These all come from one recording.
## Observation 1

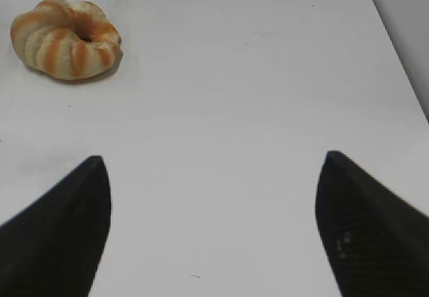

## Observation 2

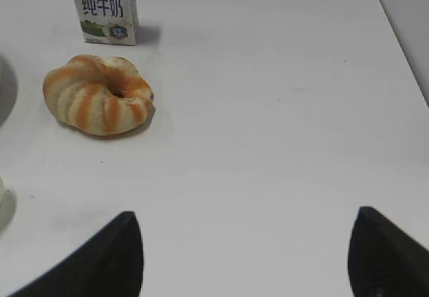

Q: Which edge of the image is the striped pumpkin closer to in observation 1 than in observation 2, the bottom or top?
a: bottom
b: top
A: b: top
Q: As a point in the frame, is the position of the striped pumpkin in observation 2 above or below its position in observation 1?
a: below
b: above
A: a: below
